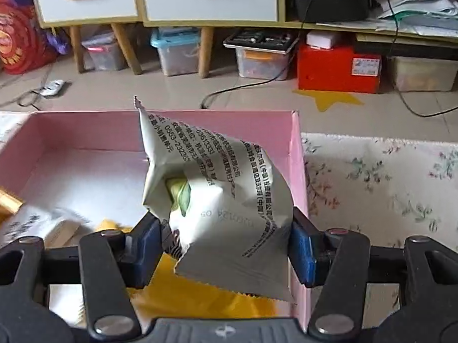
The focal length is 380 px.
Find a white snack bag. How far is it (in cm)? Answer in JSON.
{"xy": [222, 203], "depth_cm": 11.4}
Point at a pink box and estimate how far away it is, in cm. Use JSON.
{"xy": [86, 163], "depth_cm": 33.1}
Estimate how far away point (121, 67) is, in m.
1.209
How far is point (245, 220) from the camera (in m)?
0.114
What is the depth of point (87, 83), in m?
1.169
